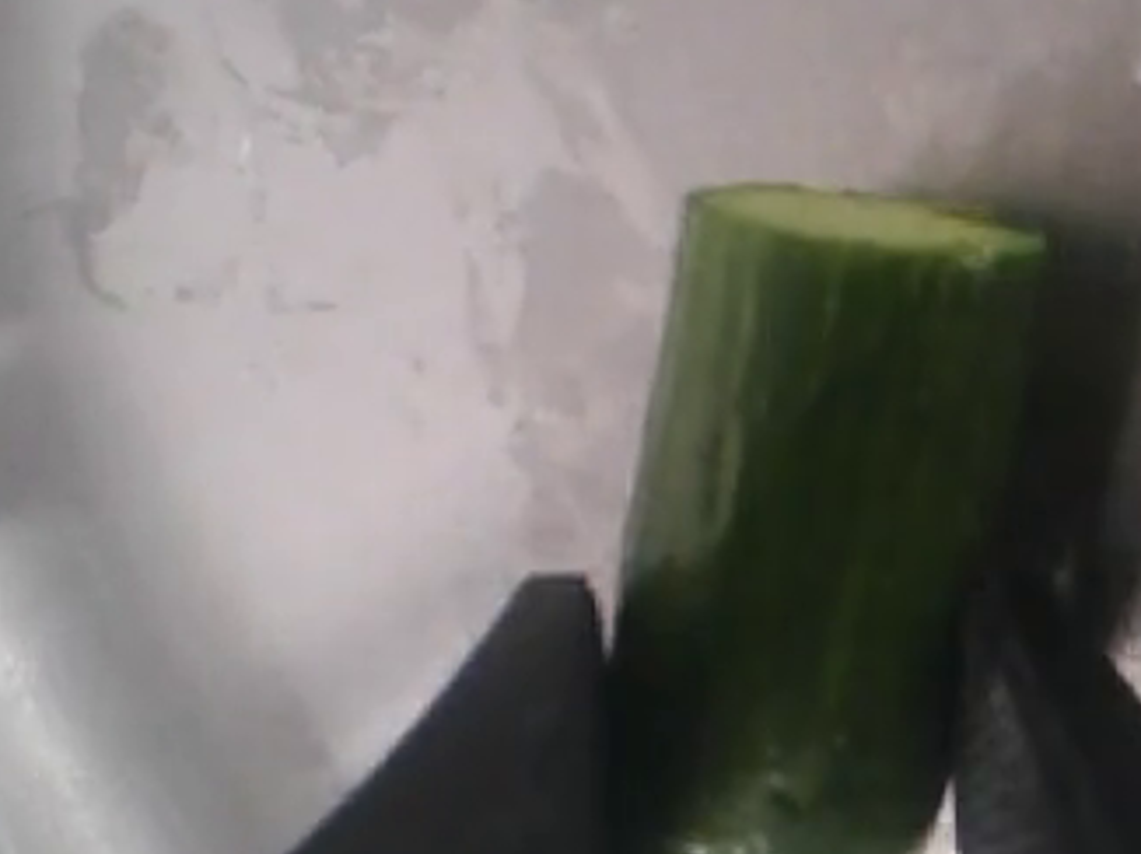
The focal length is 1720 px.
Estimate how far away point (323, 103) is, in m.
0.15
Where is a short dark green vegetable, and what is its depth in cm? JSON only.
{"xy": [820, 582], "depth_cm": 10.7}
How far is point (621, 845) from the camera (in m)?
0.11
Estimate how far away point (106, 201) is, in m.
0.16
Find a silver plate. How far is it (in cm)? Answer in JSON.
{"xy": [281, 5], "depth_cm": 15.2}
